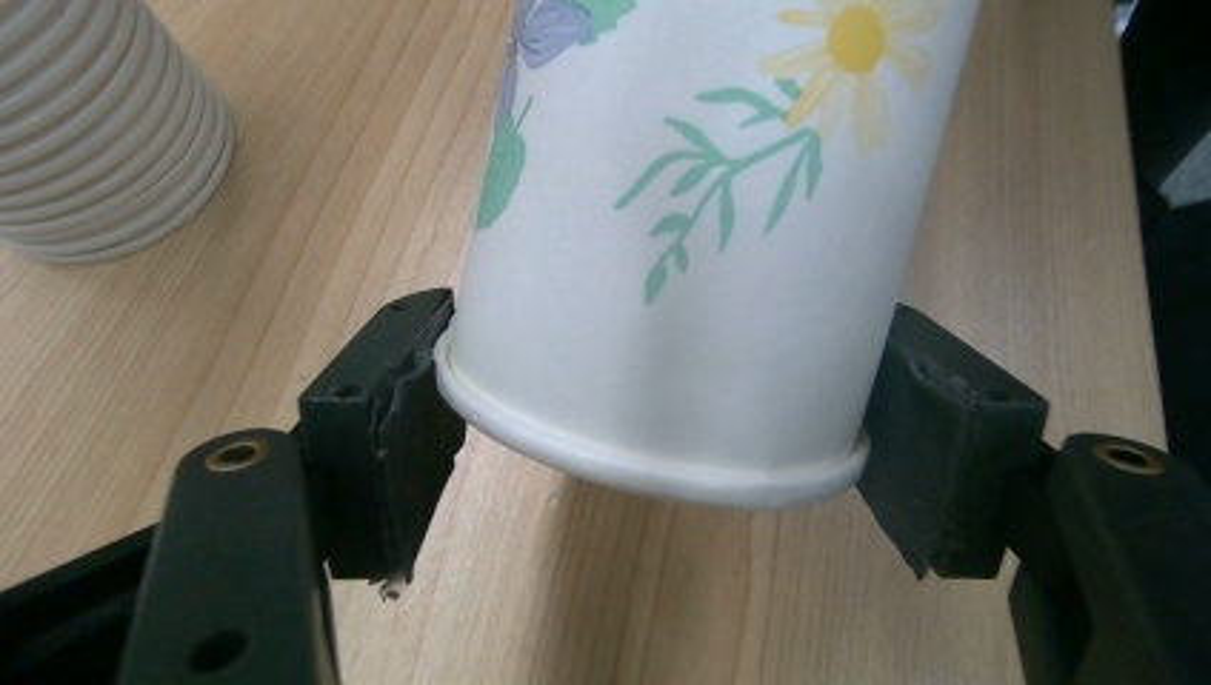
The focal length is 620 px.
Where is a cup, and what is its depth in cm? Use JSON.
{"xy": [718, 141], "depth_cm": 6.1}
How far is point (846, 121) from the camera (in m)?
0.062
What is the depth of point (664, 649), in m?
0.129
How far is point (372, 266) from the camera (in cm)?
16.9
